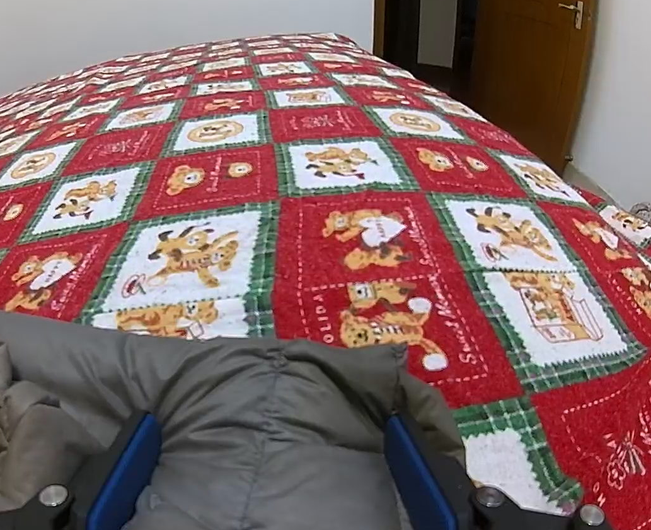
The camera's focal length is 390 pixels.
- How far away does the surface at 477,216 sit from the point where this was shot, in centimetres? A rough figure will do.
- approx. 23 cm
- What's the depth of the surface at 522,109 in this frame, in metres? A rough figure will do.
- approx. 1.86 m
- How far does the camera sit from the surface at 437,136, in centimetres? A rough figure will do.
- approx. 34 cm
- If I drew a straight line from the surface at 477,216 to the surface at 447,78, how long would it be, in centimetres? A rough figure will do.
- approx. 373 cm
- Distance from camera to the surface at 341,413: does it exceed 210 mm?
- no
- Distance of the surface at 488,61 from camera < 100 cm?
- no
